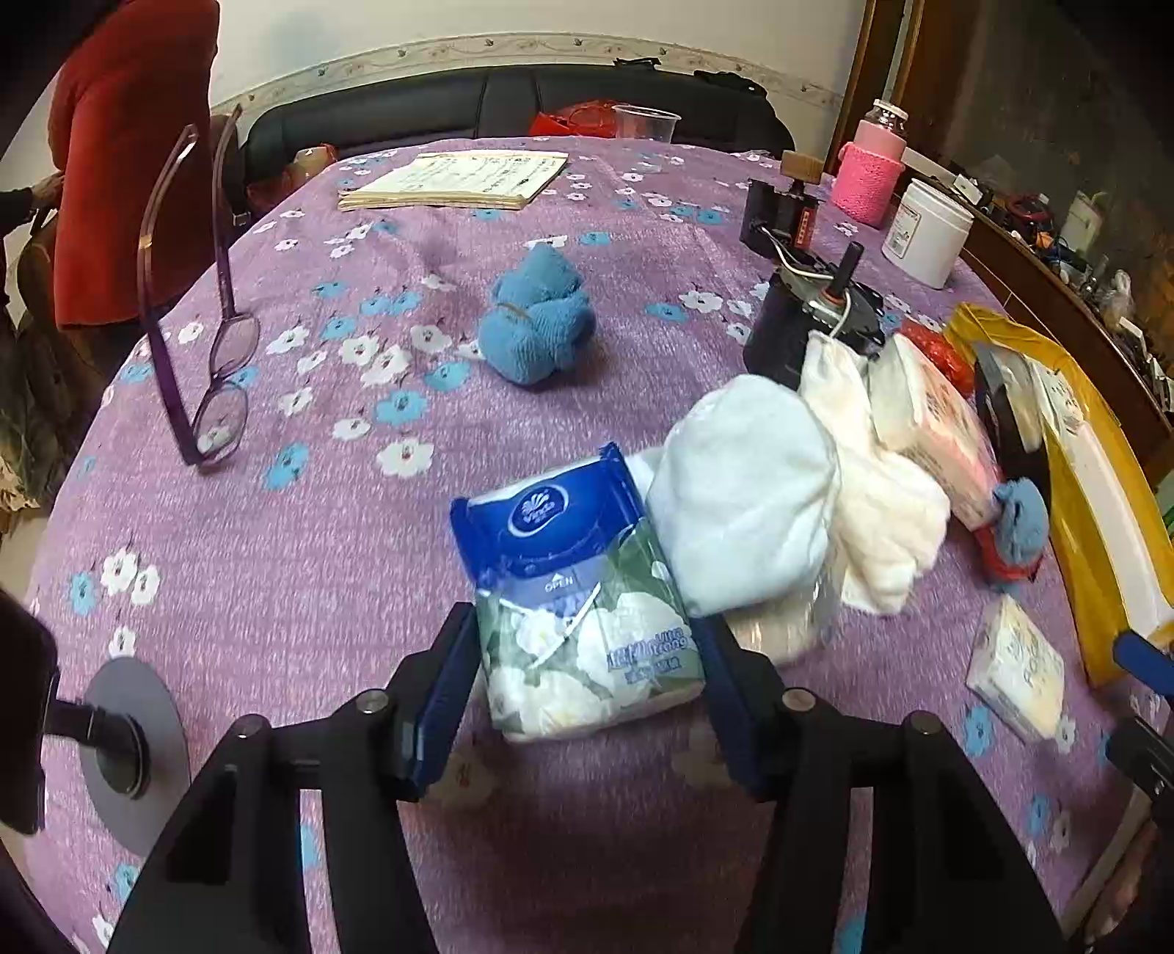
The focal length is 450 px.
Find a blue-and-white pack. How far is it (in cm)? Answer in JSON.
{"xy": [588, 643], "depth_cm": 10.2}
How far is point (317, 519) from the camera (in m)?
0.147
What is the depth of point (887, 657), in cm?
13.3
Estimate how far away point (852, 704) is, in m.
0.123
